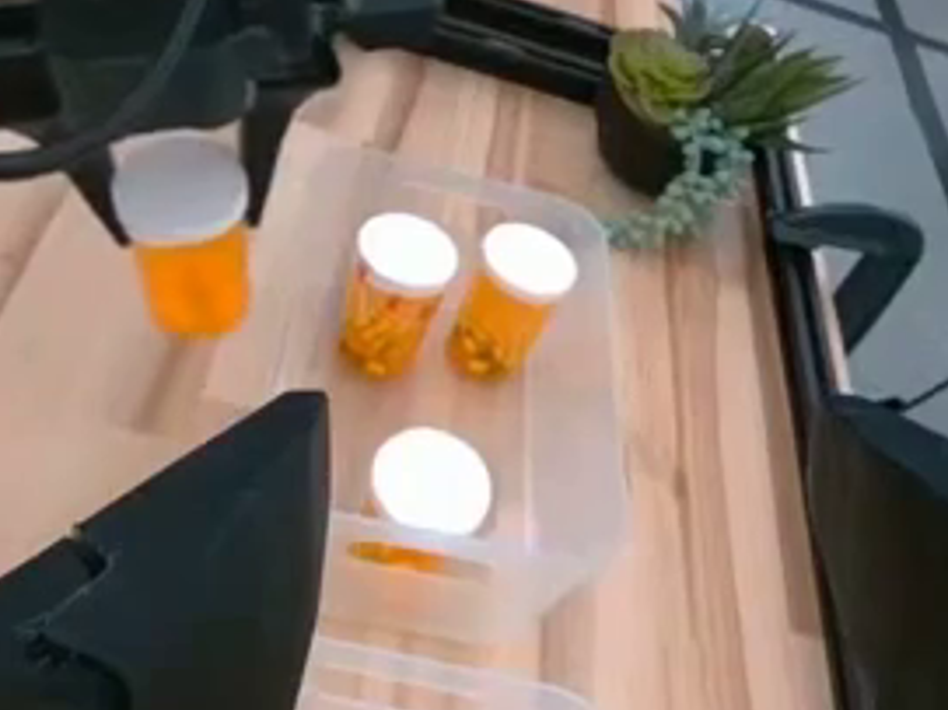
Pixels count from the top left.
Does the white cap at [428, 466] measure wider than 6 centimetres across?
No.

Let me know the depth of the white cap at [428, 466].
It's 16.6 inches away.

